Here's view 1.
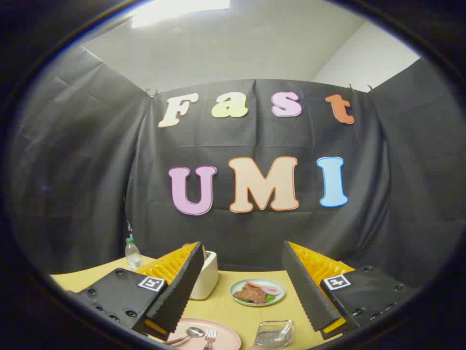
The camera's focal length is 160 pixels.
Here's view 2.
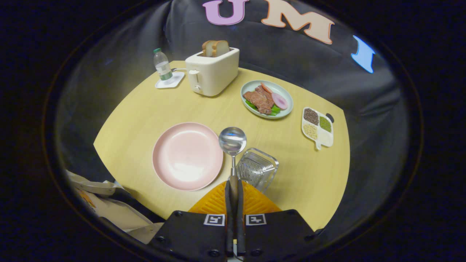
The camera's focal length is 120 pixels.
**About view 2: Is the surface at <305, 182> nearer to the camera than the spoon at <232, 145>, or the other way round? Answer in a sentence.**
The nearer to the camera, of the spoon at <232, 145> and the surface at <305, 182>, is the spoon at <232, 145>.

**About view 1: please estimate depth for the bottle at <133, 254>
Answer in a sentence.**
The bottle at <133, 254> appears at a camera distance of 425 mm.

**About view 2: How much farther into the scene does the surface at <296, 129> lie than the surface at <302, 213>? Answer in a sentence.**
Measured from the camera, the surface at <296, 129> sits behind the surface at <302, 213> by 132 mm.

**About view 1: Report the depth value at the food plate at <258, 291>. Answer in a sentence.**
The food plate at <258, 291> appears at a camera distance of 404 mm.

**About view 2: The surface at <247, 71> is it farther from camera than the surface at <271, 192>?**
Yes.

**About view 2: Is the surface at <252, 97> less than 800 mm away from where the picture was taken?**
Yes.

